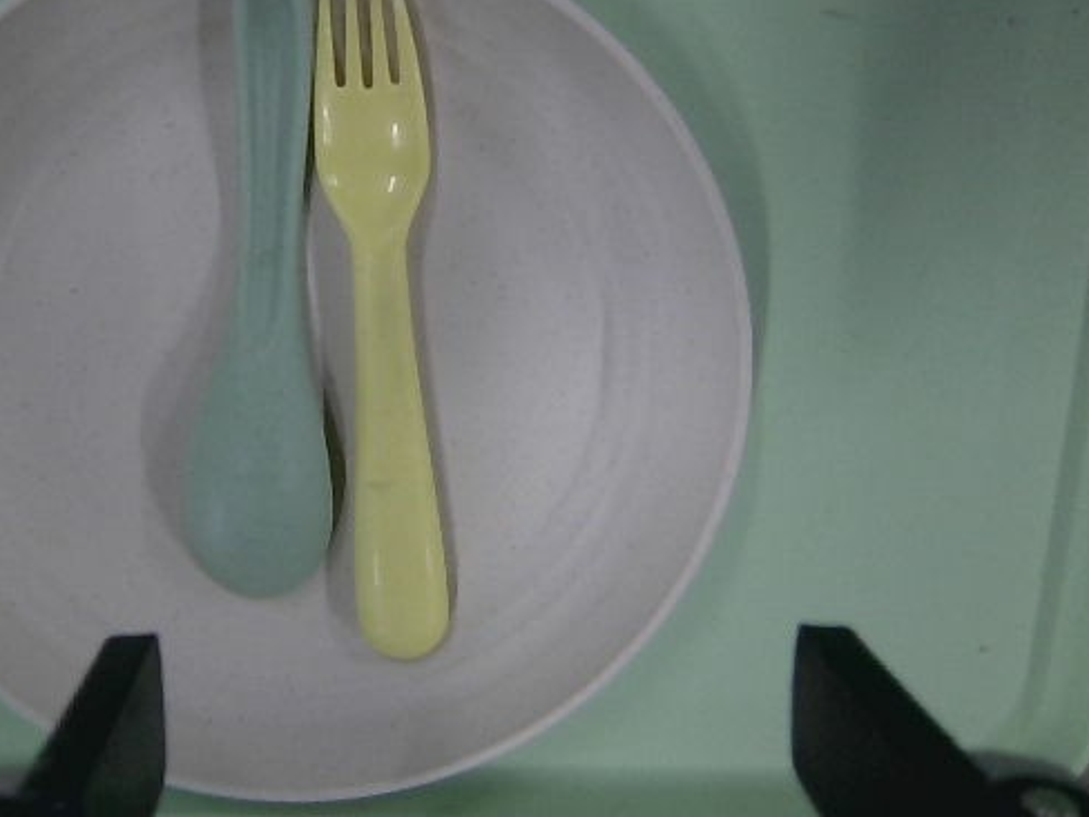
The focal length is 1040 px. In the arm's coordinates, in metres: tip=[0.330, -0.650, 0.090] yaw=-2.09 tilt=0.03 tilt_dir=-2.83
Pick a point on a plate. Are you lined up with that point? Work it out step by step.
Plate: pixel (30, 286)
Going straight down, the gripper lands at: (441, 486)
Gap right in the picture ≈ -0.094 m
Gap up in the picture ≈ 0.050 m
Picture right, in the arm's axes = (cos(yaw), sin(yaw)) = (cos(-2.09), sin(-2.09)) = (-0.496, -0.868)
Picture up, in the arm's axes = (-sin(yaw), cos(yaw)) = (0.868, -0.496)
Move = gap right × picture right + gap up × picture up = -0.094 × (-0.496, -0.868) + 0.050 × (0.868, -0.496) = (0.090, 0.057) m
Target = tip + move = (0.330, -0.650) + (0.090, 0.057) = (0.420, -0.593) m
Length of the move = √(0.090² + 0.057²) = 0.107 m
Lined up (within 0.02 m)? 0.107 ≥ 0.02, so no
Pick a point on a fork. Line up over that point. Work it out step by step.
Fork: pixel (373, 130)
Going straight down, the gripper lands at: (441, 486)
Gap right in the picture ≈ -0.014 m
Gap up in the picture ≈ 0.083 m
Picture right, in the arm's axes = (cos(yaw), sin(yaw)) = (cos(-2.09), sin(-2.09)) = (-0.496, -0.868)
Picture up, in the arm's axes = (-sin(yaw), cos(yaw)) = (0.868, -0.496)
Move = gap right × picture right + gap up × picture up = -0.014 × (-0.496, -0.868) + 0.083 × (0.868, -0.496) = (0.079, -0.029) m
Target = tip + move = (0.330, -0.650) + (0.079, -0.029) = (0.409, -0.679) m
Length of the move = √(0.079² + (-0.029)²) = 0.084 m
Lined up to begin with (within 0.02 m)? 0.084 ≥ 0.02, so no
